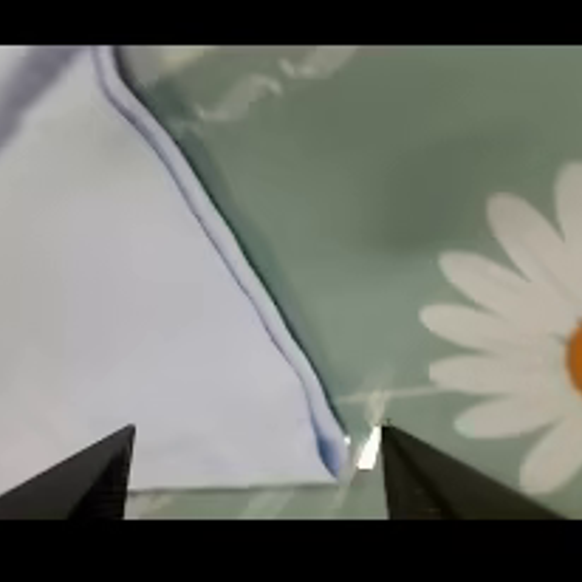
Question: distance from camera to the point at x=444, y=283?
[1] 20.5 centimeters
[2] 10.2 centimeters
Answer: 1

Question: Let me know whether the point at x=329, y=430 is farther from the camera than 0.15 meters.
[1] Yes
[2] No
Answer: 1

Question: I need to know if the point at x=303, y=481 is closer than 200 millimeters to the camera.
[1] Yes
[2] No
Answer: 2

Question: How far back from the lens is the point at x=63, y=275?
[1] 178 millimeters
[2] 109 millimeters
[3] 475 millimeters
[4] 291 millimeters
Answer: 4

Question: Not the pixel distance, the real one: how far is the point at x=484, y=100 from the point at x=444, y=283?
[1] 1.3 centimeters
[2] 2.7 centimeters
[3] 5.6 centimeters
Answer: 3

